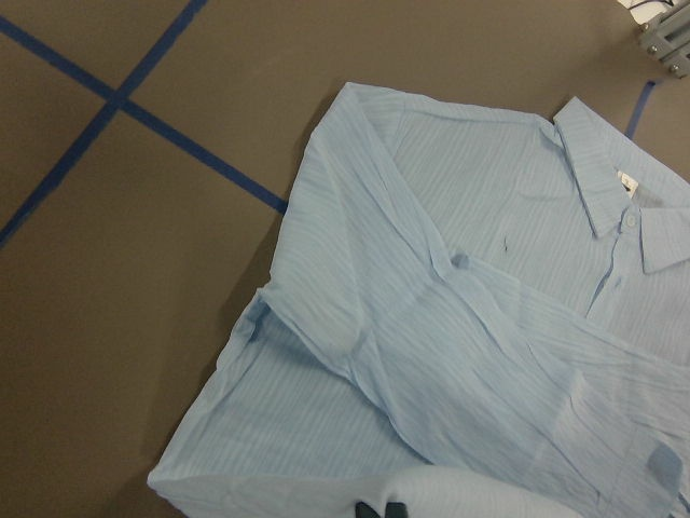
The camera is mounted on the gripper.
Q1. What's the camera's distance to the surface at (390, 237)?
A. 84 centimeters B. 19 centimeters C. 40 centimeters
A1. C.

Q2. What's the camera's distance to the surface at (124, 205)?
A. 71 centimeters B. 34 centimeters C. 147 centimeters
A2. B.

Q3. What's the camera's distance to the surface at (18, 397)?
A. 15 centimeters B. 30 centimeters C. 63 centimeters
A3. B.

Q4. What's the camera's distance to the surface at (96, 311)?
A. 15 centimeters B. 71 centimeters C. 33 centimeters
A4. C.

